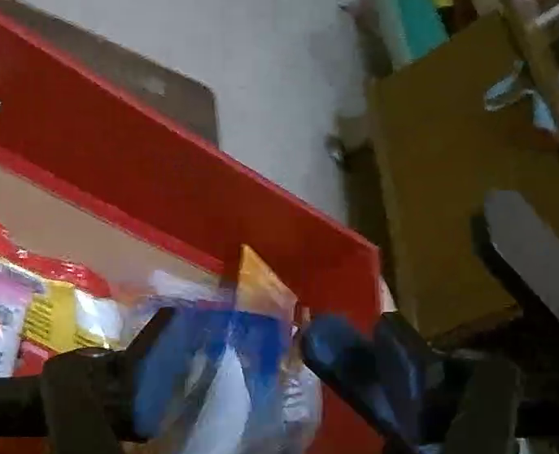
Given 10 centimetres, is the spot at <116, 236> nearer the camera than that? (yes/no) No
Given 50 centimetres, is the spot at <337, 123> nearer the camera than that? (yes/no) No
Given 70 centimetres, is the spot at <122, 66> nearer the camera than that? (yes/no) Yes
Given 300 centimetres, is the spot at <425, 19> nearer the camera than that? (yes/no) Yes
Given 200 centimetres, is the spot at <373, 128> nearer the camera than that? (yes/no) Yes
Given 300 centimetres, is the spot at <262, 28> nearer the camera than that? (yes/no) Yes
